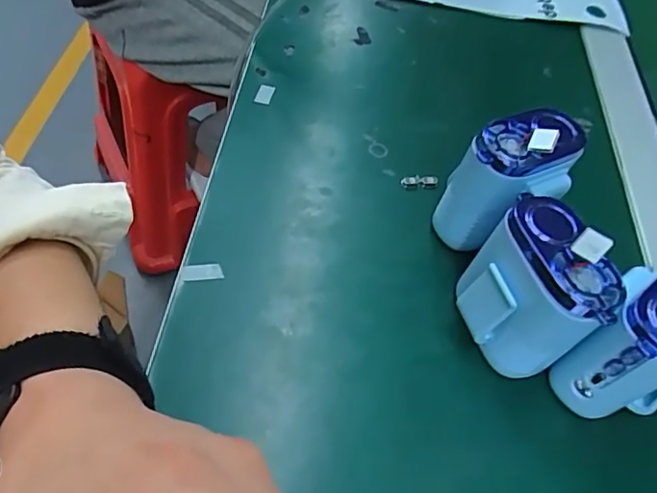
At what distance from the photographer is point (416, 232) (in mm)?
381

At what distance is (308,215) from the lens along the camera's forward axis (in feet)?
1.20

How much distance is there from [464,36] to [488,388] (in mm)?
320

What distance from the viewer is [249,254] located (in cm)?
34.0

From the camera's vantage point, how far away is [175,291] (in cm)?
31.5

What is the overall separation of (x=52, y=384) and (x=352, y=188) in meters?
0.25

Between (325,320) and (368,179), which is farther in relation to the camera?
(368,179)

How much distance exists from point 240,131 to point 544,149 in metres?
0.21

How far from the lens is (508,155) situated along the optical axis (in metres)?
0.31

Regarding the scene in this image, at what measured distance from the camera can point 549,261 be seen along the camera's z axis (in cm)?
27.5

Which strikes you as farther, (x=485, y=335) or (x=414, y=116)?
(x=414, y=116)

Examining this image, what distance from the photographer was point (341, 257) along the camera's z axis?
353 mm

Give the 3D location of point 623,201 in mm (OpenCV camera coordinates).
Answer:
(235, -36, 469)

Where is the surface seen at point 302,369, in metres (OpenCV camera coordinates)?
(-0.015, 0.067, 0.302)

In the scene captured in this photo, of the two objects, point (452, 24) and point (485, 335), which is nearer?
point (485, 335)

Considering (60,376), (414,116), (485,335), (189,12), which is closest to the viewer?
(60,376)

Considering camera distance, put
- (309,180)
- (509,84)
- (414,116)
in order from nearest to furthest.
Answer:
(309,180) → (414,116) → (509,84)

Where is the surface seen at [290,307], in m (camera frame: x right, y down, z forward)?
(-0.022, 0.036, 0.323)

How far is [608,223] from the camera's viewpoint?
0.47 metres

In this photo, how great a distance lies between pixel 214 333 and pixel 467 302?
141 mm

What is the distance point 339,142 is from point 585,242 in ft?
0.65

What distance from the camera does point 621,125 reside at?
0.47 metres

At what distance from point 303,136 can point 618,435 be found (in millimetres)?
271
